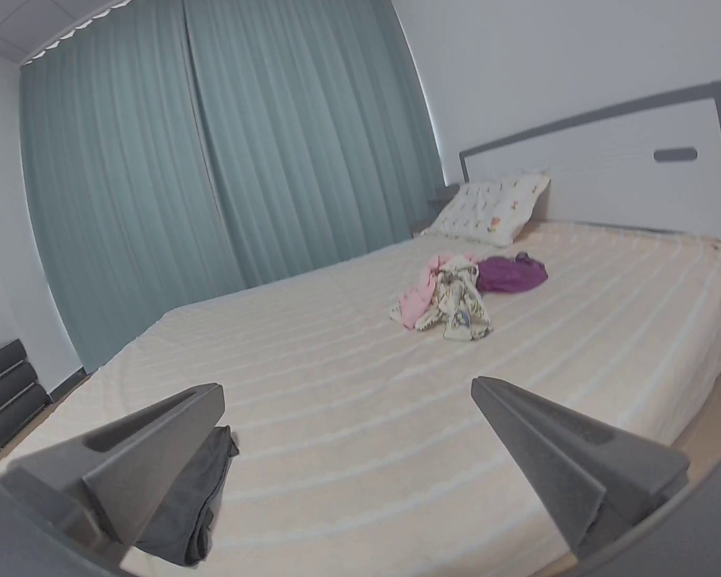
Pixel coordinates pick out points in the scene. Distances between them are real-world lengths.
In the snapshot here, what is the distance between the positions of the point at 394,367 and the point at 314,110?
68.74 inches

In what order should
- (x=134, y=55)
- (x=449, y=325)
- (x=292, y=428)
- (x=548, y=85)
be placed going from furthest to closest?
(x=134, y=55)
(x=548, y=85)
(x=449, y=325)
(x=292, y=428)

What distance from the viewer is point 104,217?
144.1 centimetres

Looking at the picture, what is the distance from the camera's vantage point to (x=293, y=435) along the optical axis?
0.427m

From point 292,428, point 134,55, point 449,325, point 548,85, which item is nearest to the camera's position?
point 292,428

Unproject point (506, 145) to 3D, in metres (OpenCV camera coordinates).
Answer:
(0.765, -0.706, 1.188)

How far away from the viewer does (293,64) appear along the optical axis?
145.6 centimetres

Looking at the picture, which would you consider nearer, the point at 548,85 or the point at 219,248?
the point at 548,85

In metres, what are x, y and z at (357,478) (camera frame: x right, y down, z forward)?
(0.000, 0.255, 0.331)

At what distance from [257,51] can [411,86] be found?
115.9 centimetres

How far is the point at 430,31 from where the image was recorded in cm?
127.6

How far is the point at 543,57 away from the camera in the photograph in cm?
75.7

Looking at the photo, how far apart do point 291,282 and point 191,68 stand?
1.691m

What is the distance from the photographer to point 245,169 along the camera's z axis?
160.1 centimetres

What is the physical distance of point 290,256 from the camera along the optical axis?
6.002ft

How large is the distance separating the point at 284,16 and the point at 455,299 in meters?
2.209

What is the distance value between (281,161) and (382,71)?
1001mm

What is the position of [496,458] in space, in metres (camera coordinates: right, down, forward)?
(0.174, 0.219, 0.306)

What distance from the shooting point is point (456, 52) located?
1190 millimetres

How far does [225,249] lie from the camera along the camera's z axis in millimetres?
1697

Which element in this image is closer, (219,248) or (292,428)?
(292,428)

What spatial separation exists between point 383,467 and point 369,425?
0.284 ft

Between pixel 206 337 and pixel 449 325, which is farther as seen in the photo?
pixel 206 337
